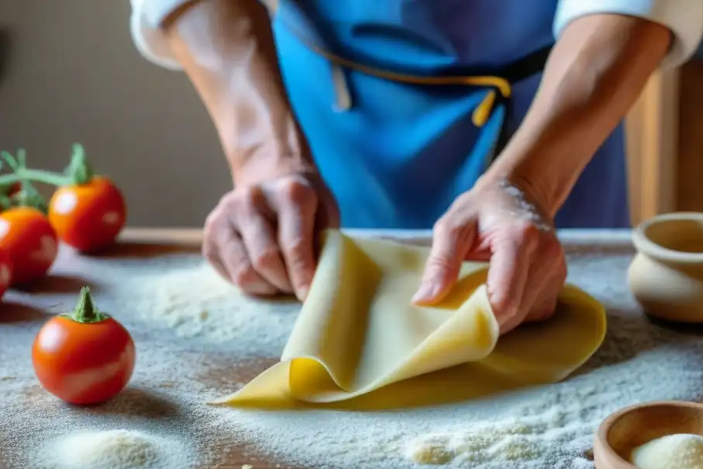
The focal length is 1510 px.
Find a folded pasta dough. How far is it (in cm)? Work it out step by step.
Pixel: (412, 338)
Opposite edges: (218, 402), (603, 332)
Size in pixels = √((603 - 218)² + (402 - 332)²) = 391 px
True size ≈ 28.1 cm
Depth = focal length × true size / size in pixels = 1510 × 28.1 / 391 = 108.5 cm
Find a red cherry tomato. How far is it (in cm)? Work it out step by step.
Pixel: (83, 355)
Opposite edges: (59, 316), (110, 397)
Size in pixels = √((110 - 59)² + (397 - 316)²) = 96 px
True size ≈ 6.7 cm
Depth = focal length × true size / size in pixels = 1510 × 6.7 / 96 = 105.4 cm
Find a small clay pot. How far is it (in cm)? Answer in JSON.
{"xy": [691, 266], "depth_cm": 112.4}
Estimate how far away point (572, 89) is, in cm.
120.7
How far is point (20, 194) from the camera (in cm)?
133.0
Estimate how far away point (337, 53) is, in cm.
137.1
